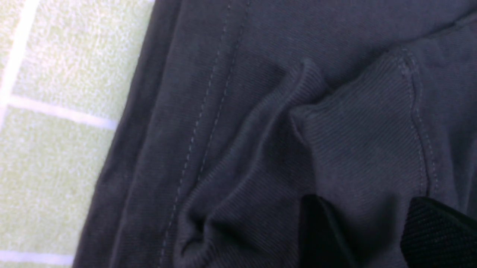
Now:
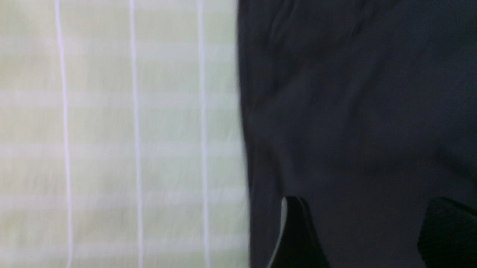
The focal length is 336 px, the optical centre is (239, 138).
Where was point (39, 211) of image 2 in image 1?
out of view
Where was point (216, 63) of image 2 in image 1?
[14, 253]
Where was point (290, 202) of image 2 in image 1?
on the gripper
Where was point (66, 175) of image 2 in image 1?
out of view
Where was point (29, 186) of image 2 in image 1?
out of view
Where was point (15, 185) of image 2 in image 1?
out of view
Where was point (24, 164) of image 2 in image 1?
out of view
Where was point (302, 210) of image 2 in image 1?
on the gripper
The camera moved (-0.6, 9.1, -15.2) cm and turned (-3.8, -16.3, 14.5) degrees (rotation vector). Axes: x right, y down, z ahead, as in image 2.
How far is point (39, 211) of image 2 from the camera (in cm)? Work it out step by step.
Match in image 1: out of view, so can't triangulate
Depth ≈ 23.5 cm
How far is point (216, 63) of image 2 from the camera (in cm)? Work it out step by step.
Match in image 1: (14, 253)
Lens distortion: small
Without the rotation = (14, 253) rotated by (3.8, 16.3, -14.5) degrees = (162, 251)
Shift in y = 251 - 63 = 188 px
Pixels from centre = 251 - 138 = 113 px
Depth = (focal length · move down - pixels from centre · move ahead) / shift = (336 · 9.1 - 113 · (-15.2)) / 188 = (3057.6 - (-1717.6)) / 188 = 4775.2 / 188 = 25.4 cm
